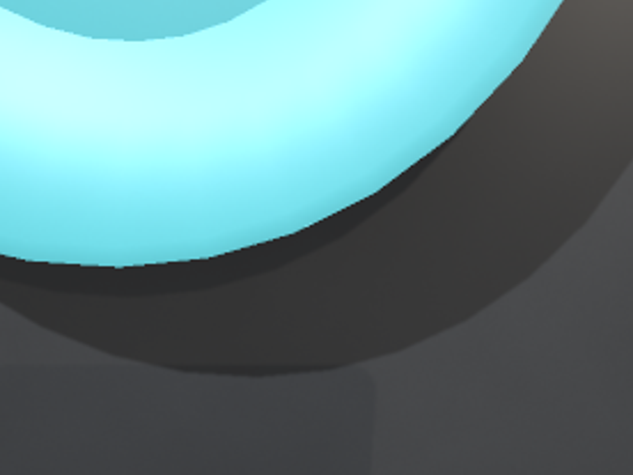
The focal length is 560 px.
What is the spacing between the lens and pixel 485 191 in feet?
0.309

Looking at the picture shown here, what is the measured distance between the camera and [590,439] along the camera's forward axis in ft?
0.315

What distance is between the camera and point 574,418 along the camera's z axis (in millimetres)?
96

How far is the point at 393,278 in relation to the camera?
0.100 metres

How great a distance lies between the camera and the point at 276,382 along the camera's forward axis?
0.107 m
